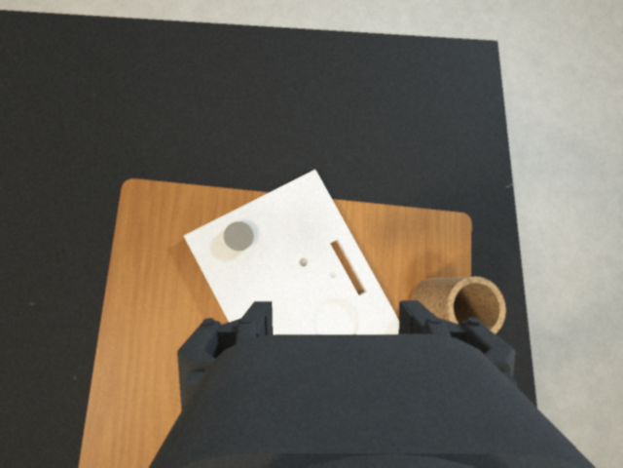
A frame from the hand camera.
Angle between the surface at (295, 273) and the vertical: 90°
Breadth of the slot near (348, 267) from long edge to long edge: 0.010 m
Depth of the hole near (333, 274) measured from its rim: 0.003 m
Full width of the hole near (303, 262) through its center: 0.009 m
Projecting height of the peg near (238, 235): 0.007 m
